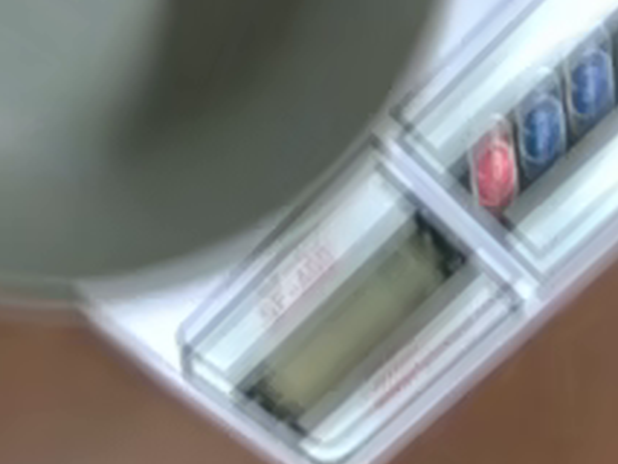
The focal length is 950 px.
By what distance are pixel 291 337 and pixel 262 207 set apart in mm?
77

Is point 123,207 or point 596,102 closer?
point 123,207

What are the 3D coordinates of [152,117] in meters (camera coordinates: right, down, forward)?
(-0.031, -0.022, 0.186)

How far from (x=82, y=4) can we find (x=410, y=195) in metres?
0.085

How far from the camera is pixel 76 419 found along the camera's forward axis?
9.99 inches

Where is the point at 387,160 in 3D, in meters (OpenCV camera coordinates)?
(0.017, -0.016, 0.214)

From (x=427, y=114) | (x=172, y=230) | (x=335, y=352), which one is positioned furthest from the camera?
(x=335, y=352)

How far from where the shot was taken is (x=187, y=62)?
7.25 inches

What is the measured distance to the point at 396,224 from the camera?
0.726 ft

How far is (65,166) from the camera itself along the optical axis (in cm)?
18.4

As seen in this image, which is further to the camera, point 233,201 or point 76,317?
point 76,317

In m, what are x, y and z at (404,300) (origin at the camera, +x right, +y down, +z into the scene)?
(0.023, 0.017, 0.230)

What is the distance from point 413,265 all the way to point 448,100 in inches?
1.60

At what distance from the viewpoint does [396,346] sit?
0.770ft

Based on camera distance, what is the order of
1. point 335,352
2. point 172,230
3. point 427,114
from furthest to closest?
1. point 335,352
2. point 427,114
3. point 172,230

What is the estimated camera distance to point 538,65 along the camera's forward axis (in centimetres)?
21.1

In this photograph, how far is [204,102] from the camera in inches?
7.29

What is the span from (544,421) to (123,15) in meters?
0.163

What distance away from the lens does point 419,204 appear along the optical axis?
220mm

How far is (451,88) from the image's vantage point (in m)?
0.210

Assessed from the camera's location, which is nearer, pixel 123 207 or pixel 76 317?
pixel 123 207

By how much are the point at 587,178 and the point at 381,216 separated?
5.0 cm

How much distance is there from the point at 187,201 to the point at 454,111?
0.072 m
